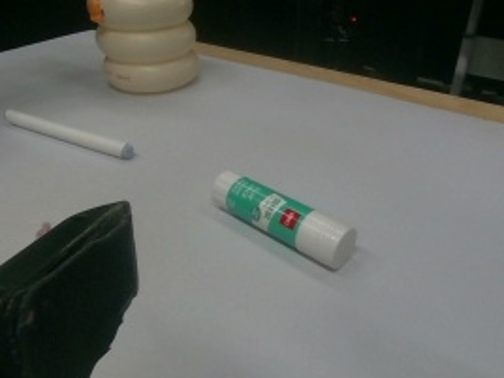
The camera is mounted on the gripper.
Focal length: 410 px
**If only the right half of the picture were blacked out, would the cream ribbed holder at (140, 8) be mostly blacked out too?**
No

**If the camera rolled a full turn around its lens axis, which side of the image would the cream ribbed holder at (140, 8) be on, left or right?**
Left

